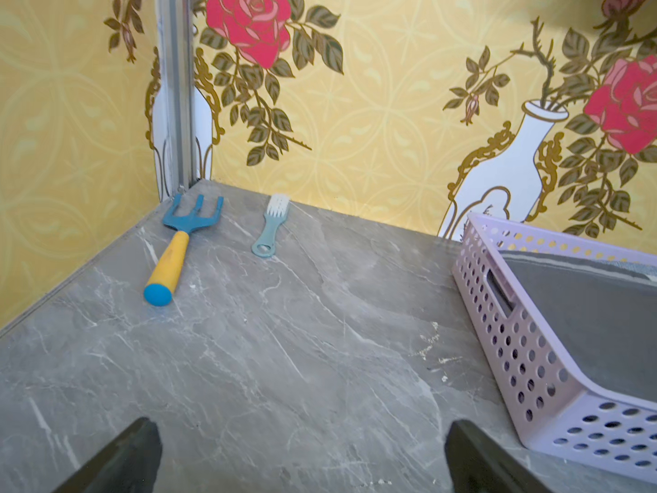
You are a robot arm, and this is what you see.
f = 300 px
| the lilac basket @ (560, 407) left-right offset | Right 18 centimeters. |
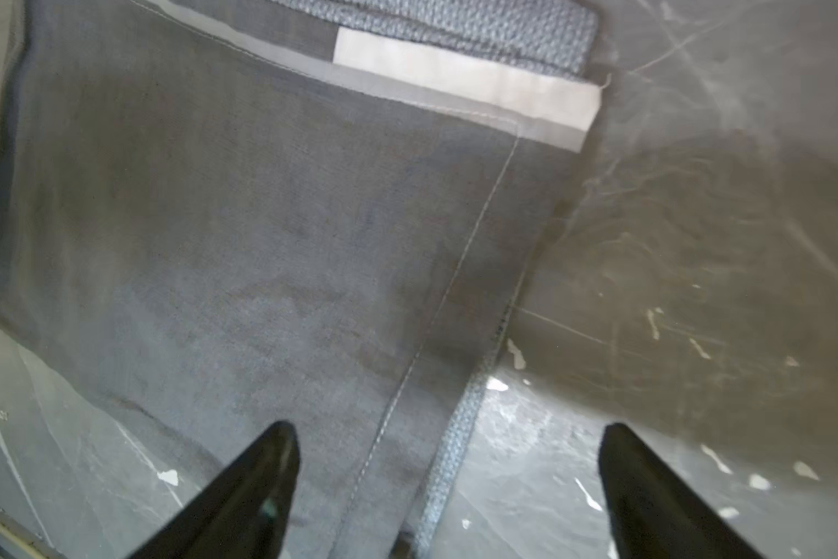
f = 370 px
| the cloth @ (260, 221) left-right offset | Left 7 centimeters. |
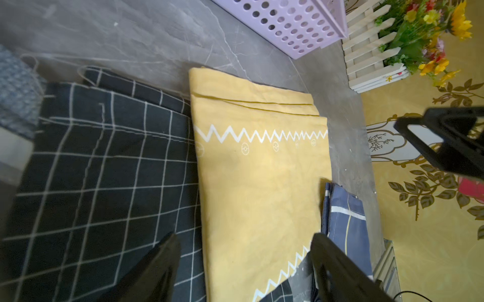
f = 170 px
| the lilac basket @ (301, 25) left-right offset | Right 8 centimeters. |
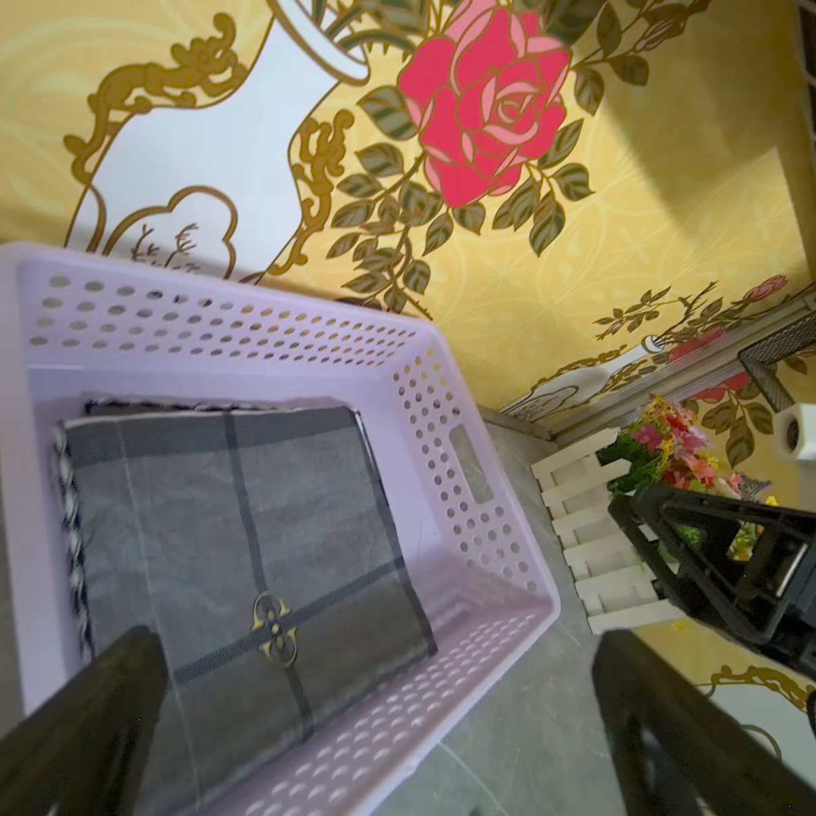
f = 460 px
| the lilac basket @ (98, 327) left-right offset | Left 15 centimeters. |
